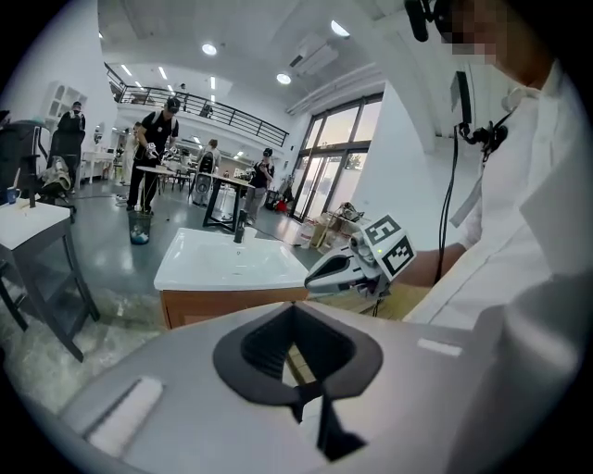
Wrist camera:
Tell me the distance from the viewpoint to pixel (200, 217).
(A) 210 cm (B) 319 cm (C) 485 cm
A
is pixel (260, 232) behind pixel (368, 114) depth-wise
(A) Yes (B) No
B
I want to know how far pixel (200, 217) is from pixel (353, 125).
(A) 449 cm (B) 257 cm
A
i need the depth for pixel (310, 166)
(A) 474 cm (B) 268 cm
A
i need the depth for pixel (353, 125)
(A) 326 cm (B) 475 cm (C) 224 cm
A
